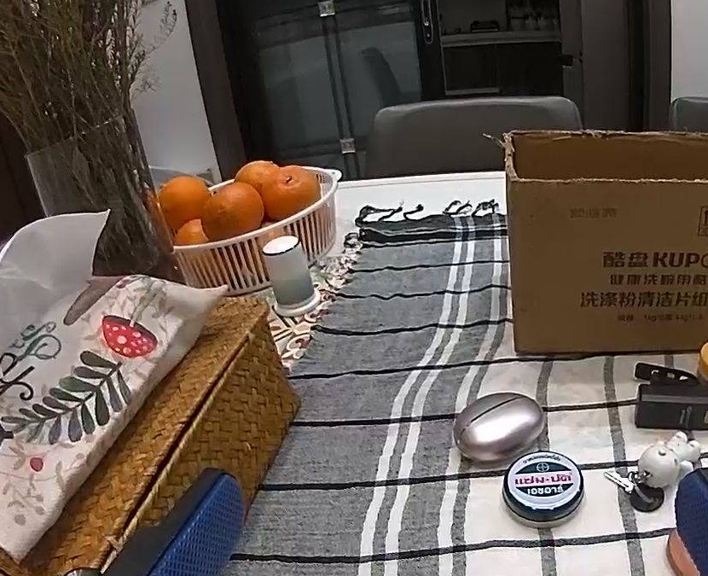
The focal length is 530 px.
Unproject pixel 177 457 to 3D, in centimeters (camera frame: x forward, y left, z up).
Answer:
(26.5, 9.9, -8.9)

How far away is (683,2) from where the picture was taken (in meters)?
1.166

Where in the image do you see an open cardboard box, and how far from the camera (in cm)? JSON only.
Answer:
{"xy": [653, 257], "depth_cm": 32.7}

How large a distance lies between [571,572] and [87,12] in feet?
1.790

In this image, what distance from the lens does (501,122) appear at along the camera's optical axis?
2.669 feet

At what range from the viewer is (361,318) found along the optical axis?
0.501 meters

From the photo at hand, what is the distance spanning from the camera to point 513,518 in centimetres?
28.1

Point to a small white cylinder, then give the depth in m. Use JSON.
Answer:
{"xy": [287, 273], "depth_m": 0.521}

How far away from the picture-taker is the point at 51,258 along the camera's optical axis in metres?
0.278

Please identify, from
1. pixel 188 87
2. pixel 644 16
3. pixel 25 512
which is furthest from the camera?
pixel 188 87

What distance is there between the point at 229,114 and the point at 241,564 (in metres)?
1.763

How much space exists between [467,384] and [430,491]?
0.104m

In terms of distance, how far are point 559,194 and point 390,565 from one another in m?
0.259

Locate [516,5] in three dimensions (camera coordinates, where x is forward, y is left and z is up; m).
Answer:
(3.166, -1.036, 2.003)

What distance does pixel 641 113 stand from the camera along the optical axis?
145.8 cm

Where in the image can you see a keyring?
(661, 464)

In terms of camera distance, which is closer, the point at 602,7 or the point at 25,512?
the point at 25,512

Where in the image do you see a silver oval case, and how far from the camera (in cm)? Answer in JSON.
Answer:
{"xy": [499, 419], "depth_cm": 32.0}

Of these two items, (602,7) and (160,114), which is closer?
(602,7)

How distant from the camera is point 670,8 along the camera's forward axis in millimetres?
1188

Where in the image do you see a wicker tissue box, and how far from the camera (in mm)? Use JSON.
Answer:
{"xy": [142, 451], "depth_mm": 264}

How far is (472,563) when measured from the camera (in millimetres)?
261

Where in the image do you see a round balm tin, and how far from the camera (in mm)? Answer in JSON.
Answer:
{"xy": [543, 488], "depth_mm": 273}
